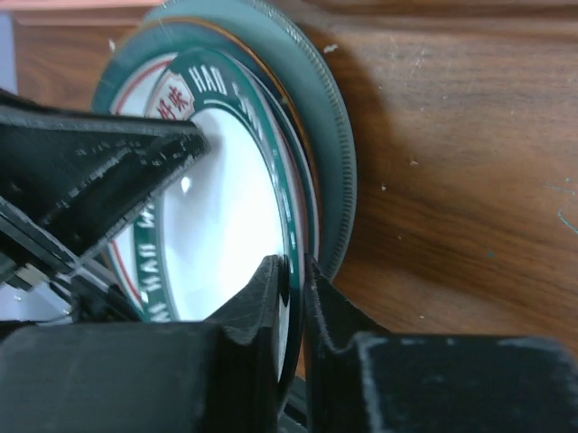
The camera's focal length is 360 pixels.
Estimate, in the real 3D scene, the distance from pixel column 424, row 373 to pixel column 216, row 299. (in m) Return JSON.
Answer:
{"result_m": 0.199}
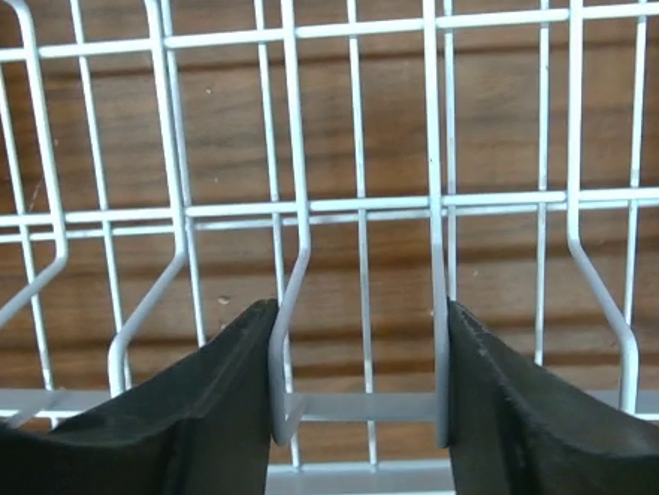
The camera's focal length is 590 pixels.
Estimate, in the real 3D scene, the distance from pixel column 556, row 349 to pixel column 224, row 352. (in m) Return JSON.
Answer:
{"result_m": 0.156}
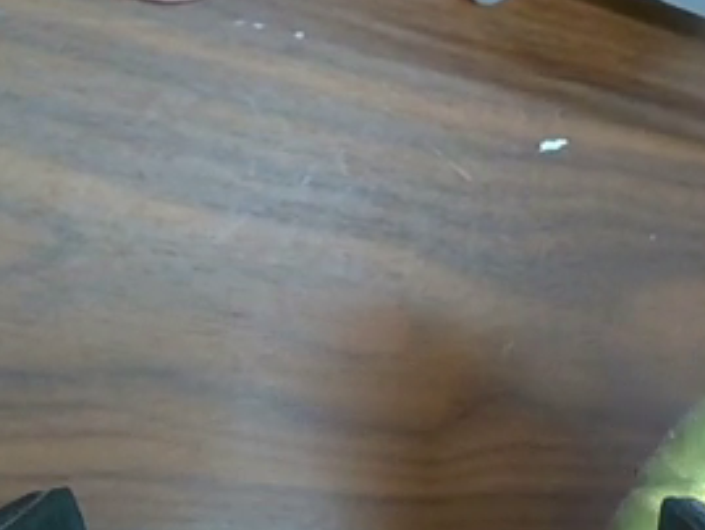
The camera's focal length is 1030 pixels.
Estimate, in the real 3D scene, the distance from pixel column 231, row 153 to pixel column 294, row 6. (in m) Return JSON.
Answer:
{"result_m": 0.038}
